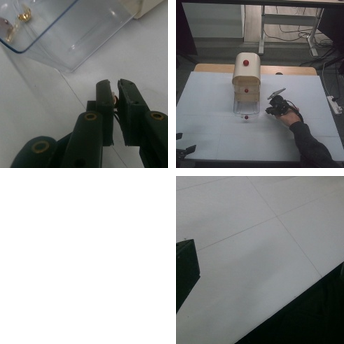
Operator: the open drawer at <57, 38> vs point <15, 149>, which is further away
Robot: the open drawer at <57, 38>
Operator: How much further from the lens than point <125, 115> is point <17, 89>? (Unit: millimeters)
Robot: 69 mm
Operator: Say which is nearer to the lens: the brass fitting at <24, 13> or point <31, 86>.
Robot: point <31, 86>
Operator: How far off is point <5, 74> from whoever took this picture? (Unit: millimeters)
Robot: 153 mm
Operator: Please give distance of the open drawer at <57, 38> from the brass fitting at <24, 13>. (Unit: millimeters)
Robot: 50 mm
